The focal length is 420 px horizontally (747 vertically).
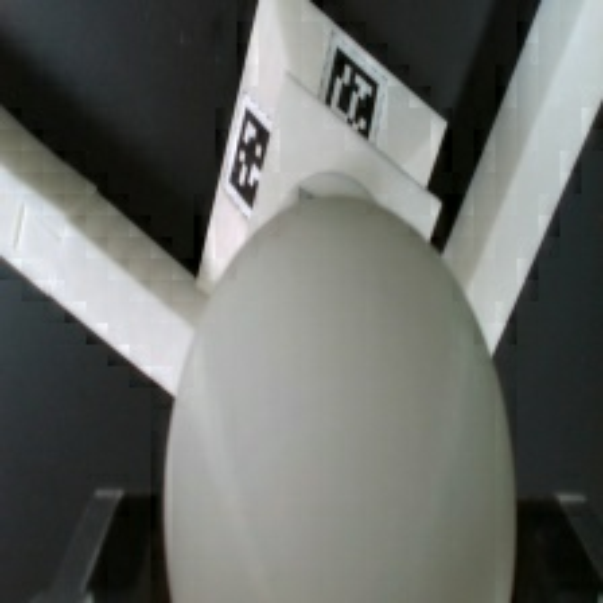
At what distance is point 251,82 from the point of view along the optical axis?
177 mm

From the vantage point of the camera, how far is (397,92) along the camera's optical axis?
0.179 m

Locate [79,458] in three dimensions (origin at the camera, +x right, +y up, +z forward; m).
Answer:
(-0.117, -0.047, 0.221)

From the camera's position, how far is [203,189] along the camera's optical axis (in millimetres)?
197

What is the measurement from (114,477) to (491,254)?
194 millimetres

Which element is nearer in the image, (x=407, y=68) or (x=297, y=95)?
(x=297, y=95)

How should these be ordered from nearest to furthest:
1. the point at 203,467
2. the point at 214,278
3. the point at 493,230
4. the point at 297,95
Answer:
the point at 203,467, the point at 297,95, the point at 493,230, the point at 214,278

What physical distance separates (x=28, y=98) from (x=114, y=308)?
0.226 ft

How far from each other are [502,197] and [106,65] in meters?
0.170

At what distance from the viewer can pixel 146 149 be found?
193 mm

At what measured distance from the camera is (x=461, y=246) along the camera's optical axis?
0.621 feet

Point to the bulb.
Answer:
(337, 405)

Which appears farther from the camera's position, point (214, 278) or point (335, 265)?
point (214, 278)

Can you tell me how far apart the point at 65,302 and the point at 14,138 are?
0.046m

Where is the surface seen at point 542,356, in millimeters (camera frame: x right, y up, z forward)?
(121, -17, 219)

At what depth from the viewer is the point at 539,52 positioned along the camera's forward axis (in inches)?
6.90

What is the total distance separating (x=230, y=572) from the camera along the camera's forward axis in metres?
0.063

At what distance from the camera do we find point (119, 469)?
0.223m
